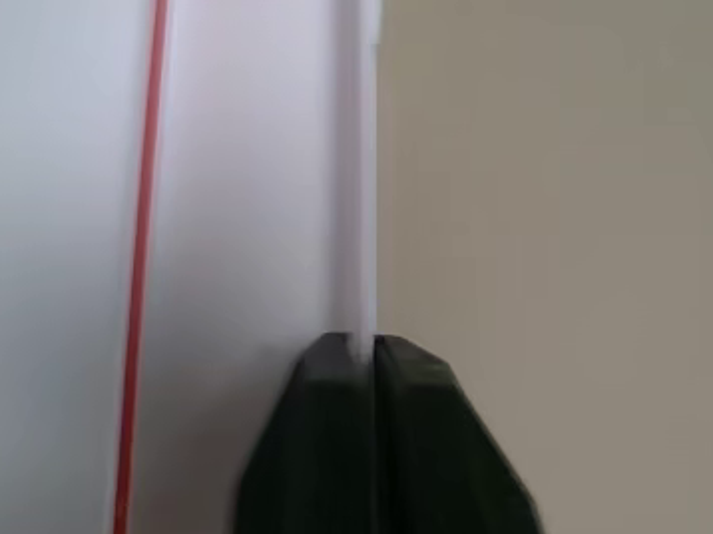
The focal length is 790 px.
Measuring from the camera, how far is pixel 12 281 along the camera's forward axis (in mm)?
120

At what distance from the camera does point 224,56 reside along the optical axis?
0.137m

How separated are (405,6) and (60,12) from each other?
6.1 centimetres

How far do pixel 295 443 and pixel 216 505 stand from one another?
1.38 inches

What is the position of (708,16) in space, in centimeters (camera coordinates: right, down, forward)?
(6.6, -4.7, 15.7)

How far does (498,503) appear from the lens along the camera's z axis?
8.0 cm

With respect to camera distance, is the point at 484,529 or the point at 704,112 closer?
the point at 484,529

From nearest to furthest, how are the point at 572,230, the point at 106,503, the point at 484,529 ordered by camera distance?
1. the point at 484,529
2. the point at 106,503
3. the point at 572,230

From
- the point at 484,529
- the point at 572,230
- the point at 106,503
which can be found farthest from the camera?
the point at 572,230

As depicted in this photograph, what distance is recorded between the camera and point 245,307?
12.3cm

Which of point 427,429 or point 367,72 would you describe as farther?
point 367,72

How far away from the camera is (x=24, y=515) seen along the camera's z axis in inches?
4.28

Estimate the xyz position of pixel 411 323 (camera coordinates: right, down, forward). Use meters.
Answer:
(0.009, 0.009, 0.129)

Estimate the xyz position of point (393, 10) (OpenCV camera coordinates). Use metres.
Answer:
(0.006, -0.046, 0.148)

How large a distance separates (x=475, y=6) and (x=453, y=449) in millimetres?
94

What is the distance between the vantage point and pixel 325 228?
0.130 m

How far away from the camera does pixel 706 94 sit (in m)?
0.151

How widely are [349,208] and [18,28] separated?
0.211 feet

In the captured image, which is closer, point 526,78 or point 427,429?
point 427,429

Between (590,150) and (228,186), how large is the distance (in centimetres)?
6.4

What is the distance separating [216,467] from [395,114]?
68 millimetres

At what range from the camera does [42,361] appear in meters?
0.117

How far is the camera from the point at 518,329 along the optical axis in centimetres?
13.0
